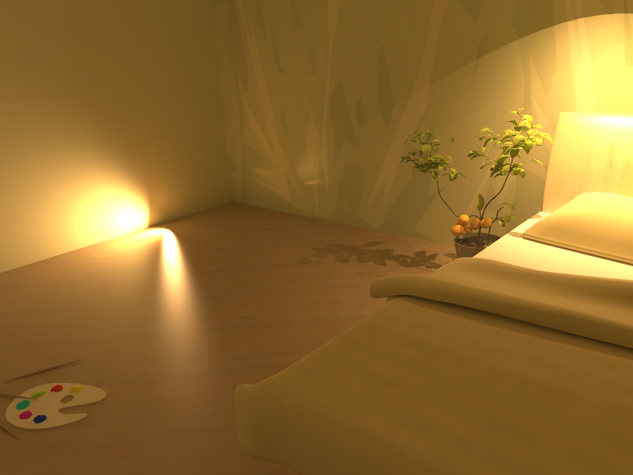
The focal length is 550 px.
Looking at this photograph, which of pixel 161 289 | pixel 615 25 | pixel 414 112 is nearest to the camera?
pixel 615 25

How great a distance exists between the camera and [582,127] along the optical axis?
2.83 m

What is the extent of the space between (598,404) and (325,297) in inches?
69.7

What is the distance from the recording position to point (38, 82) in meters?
3.57

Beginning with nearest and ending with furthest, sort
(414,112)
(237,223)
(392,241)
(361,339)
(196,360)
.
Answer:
(361,339) < (196,360) < (414,112) < (392,241) < (237,223)

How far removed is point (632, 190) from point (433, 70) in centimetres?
135

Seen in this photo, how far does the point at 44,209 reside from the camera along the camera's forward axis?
3736mm

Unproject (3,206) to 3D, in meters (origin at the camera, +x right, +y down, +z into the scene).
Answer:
(-2.02, -0.20, 3.54)

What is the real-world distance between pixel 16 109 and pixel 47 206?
664 mm

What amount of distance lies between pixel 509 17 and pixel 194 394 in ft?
8.28

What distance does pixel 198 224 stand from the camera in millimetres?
4398

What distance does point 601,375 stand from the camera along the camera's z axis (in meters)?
1.44

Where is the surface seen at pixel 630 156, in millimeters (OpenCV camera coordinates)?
(1530, -393, 2673)

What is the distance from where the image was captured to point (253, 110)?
4500 mm

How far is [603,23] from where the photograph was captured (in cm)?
271

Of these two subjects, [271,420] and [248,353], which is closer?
[271,420]

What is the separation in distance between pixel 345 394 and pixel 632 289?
1.05 m

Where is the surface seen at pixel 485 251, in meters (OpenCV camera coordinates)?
(0.75, 0.06, 2.45)

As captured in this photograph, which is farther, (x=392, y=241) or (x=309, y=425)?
(x=392, y=241)

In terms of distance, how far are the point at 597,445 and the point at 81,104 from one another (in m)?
3.70

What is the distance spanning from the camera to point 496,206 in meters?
3.35

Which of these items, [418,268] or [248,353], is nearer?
[248,353]

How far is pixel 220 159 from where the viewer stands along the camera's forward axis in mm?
4824
